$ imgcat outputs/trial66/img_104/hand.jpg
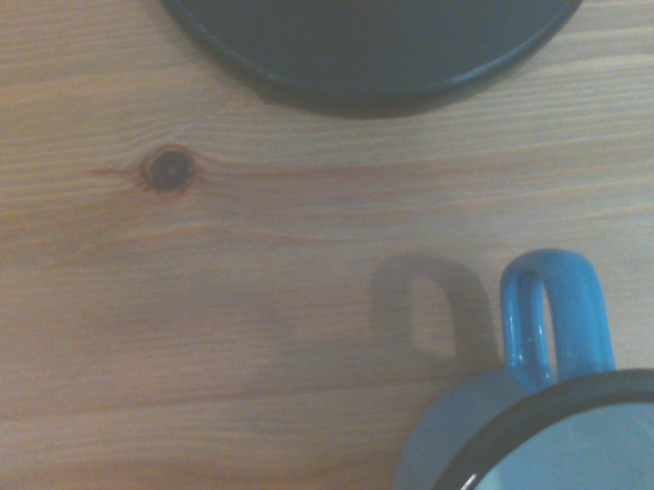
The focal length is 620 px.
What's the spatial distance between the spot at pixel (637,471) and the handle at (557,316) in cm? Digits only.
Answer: 3.3
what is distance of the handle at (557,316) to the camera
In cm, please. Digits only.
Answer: 12.9
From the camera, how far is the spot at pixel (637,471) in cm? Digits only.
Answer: 10.9
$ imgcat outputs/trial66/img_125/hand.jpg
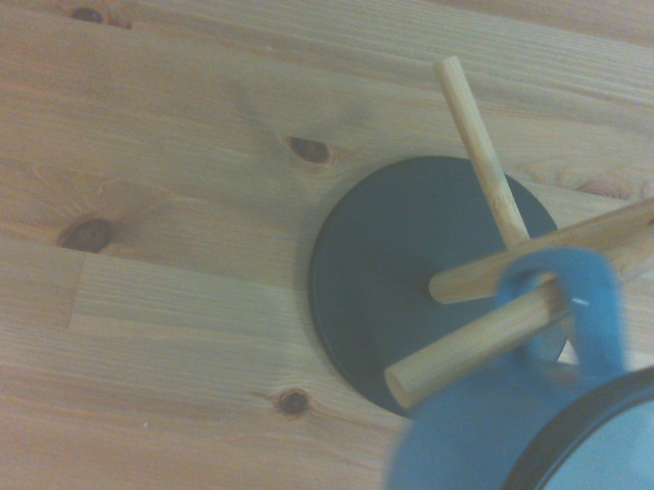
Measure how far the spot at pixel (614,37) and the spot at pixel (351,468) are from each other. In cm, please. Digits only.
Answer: 32.2
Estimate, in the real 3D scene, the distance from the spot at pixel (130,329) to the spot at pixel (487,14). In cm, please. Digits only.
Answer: 29.8
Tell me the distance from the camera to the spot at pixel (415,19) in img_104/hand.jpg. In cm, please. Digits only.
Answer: 19.1
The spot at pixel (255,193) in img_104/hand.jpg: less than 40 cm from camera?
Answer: yes
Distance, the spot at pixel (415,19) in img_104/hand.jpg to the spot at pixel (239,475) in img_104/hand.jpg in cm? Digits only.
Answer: 15.0
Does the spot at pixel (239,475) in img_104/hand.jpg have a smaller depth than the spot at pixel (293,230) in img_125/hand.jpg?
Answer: yes
